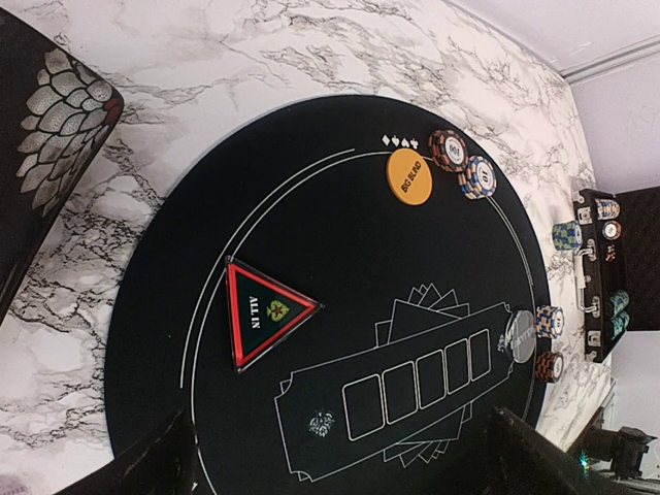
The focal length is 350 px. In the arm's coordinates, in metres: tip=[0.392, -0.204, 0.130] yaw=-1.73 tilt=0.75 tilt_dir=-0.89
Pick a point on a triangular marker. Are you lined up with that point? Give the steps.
Triangular marker: at (266, 309)
Going straight down, the gripper lands at: (234, 363)
Error right in the picture ≈ 0.020 m
Error up in the picture ≈ 0.032 m
Picture right, in the arm's axes = (cos(yaw), sin(yaw)) = (cos(-1.73), sin(-1.73)) = (-0.159, -0.987)
Picture up, in the arm's axes = (-sin(yaw), cos(yaw)) = (0.987, -0.159)
Move = error right × picture right + error up × picture up = 0.020 × (-0.159, -0.987) + 0.032 × (0.987, -0.159) = (0.028, -0.025) m
New position = tip + move = (0.392, -0.204) + (0.028, -0.025) = (0.420, -0.229) m
Length of the move = √(0.028² + (-0.025)²) = 0.038 m
Lined up (within 0.02 m)? 0.038 ≥ 0.02, so no
